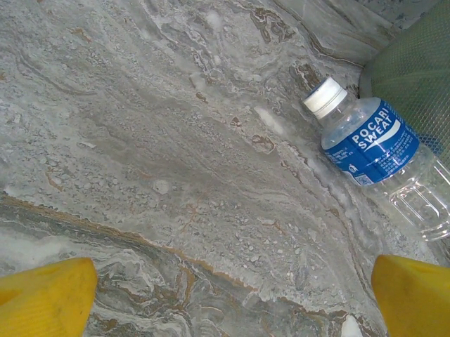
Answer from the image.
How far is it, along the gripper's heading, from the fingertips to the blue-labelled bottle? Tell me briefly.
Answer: Estimated 13.0 centimetres.
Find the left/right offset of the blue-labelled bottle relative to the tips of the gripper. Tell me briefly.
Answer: 10.5 centimetres right or so.
